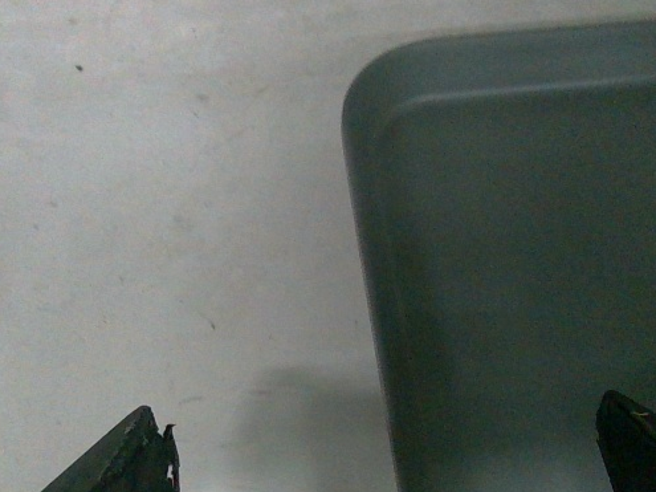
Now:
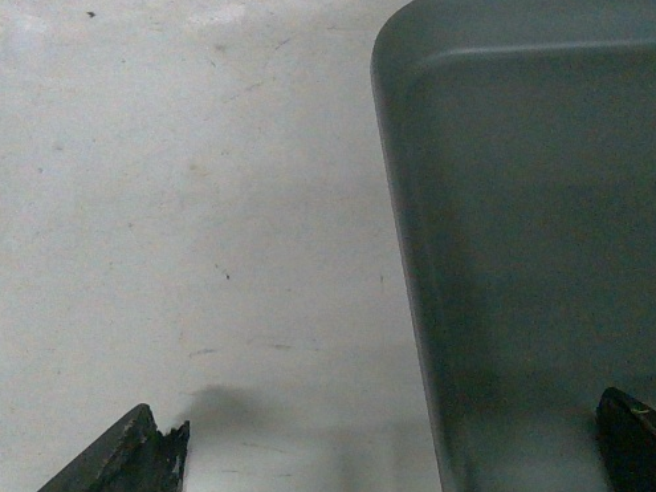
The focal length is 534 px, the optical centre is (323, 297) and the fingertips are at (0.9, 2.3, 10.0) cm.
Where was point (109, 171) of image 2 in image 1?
[100, 225]
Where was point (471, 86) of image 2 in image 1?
[438, 130]
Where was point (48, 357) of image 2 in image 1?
[49, 409]
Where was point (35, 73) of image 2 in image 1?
[28, 129]
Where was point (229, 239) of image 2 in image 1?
[214, 289]
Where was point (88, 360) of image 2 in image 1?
[85, 410]
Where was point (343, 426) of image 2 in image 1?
[322, 466]
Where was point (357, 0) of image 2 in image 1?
[332, 44]
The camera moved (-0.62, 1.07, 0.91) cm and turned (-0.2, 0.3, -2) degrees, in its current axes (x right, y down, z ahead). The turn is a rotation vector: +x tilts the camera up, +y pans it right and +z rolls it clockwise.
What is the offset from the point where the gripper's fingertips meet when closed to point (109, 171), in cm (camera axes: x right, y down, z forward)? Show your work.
In image 1: (100, 225)
Lens distortion: small
Corrected for the turn = (100, 225) rotated by (0.2, -0.3, 2) degrees = (99, 215)
Shift in y = 215 - 171 = 44 px
Pixels from centre = 215 - 297 = -82 px
Depth = (focal length · move down - pixels from centre · move ahead) / shift = (534 · 1.07 - (-82) · 0.91) / 44 = (571.38 - (-74.62)) / 44 = 646 / 44 = 14.7 cm
Right of the camera = (x - centre x) · depth / focal length = (109 - 323) · 14.7 / 534 = -5.9 cm
Down from the camera = (y - centre y) · depth / focal length = (171 - 297) · 14.7 / 534 = -3.5 cm
From the fingertips = (right, down, depth) - fingertips = (-5.9, -3.5, 14.7) - (0.9, 2.3, 10.0) = (-6.8, -5.8, 4.7) cm
Would closing now pinch that exact spot? no
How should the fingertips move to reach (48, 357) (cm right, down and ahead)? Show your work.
In image 1: (49, 409)
Lens distortion: small
Corrected for the turn = (49, 409) rotated by (0.2, -0.3, 2) degrees = (42, 398)
Shift in y = 398 - 357 = 41 px
Pixels from centre = 398 - 297 = 101 px
Depth = (focal length · move down - pixels from centre · move ahead) / shift = (534 · 1.07 - 101 · 0.91) / 41 = (571.38 - 91.91) / 41 = 479.47 / 41 = 11.7 cm
Right of the camera = (x - centre x) · depth / focal length = (48 - 323) · 11.7 / 534 = -6.0 cm
Down from the camera = (y - centre y) · depth / focal length = (357 - 297) · 11.7 / 534 = 1.3 cm
From the fingertips = (right, down, depth) - fingertips = (-6.0, 1.3, 11.7) - (0.9, 2.3, 10.0) = (-6.9, -1.0, 1.7) cm
Would closing now pinch that exact spot? no
